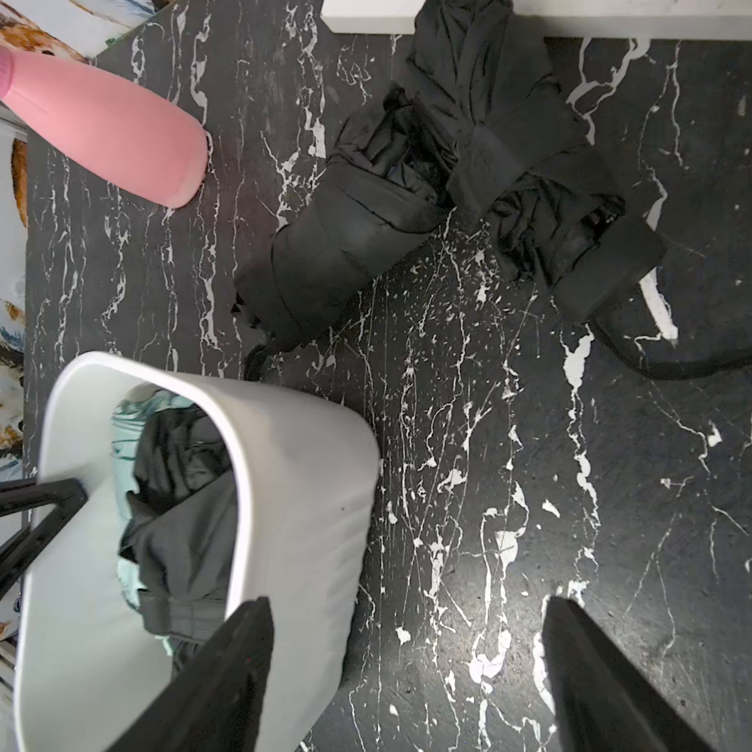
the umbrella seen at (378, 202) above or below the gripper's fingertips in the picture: Above
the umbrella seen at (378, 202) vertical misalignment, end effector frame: 0.066 m up
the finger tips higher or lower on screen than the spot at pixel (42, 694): Higher
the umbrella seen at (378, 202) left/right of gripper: Left
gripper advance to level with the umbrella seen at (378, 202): 0.192 m
